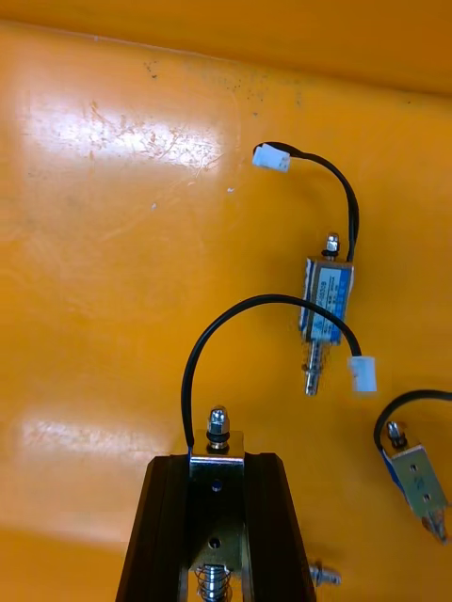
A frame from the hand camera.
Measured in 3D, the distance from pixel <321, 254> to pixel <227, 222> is 3.8cm.
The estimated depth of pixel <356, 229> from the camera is 13.6cm.
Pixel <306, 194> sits 13.9cm from the camera.
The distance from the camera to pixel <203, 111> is 13.5cm.
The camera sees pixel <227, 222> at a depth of 14.3cm.
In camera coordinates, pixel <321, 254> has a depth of 14.0cm.
